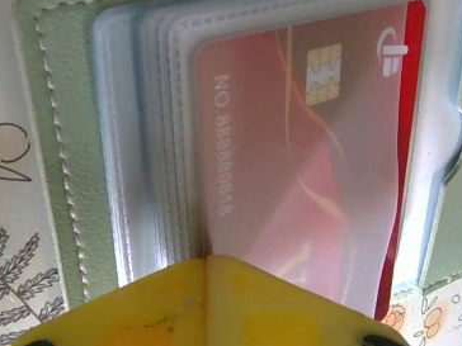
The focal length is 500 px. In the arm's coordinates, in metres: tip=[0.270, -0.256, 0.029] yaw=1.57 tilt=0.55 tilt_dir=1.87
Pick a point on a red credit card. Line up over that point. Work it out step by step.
Red credit card: pixel (296, 165)
Where the gripper would land: (172, 245)
Gap right in the image ≈ 0.019 m
Gap up in the image ≈ 0.020 m
Image right, in the arm's axes = (cos(yaw), sin(yaw)) = (cos(1.57), sin(1.57)) = (0.001, 1.000)
Image up, in the arm's axes = (-sin(yaw), cos(yaw)) = (-1.000, 0.001)
Move = gap right · image right + gap up · image up = 0.019 · (0.001, 1.000) + 0.020 · (-1.000, 0.001) = (-0.020, 0.019) m
New position = tip + move = (0.270, -0.256) + (-0.020, 0.019) = (0.250, -0.237) m
Distance to move = √((-0.020)² + 0.019²) = 0.028 m
Lined up already (within 0.02 m)? 0.028 ≥ 0.02, so no
